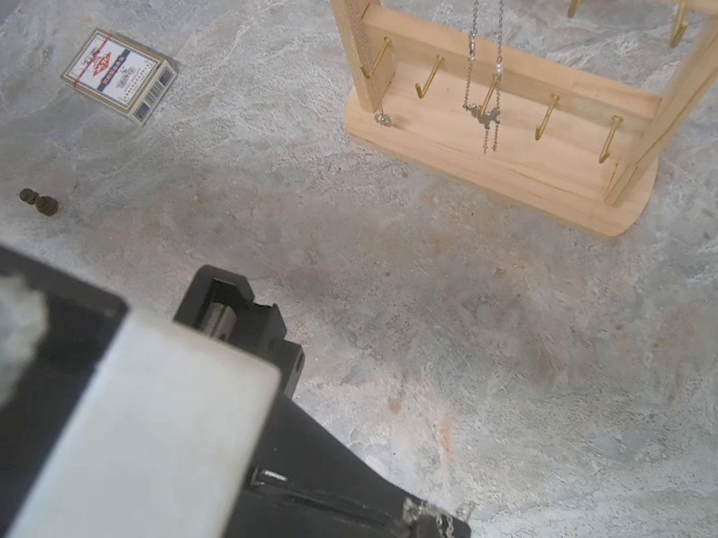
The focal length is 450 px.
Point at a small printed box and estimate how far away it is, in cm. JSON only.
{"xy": [113, 72], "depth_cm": 42.6}
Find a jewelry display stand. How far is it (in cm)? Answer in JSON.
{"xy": [616, 117], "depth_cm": 28.1}
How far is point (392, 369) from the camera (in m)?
0.346
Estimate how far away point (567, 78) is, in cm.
28.1
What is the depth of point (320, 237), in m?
0.380
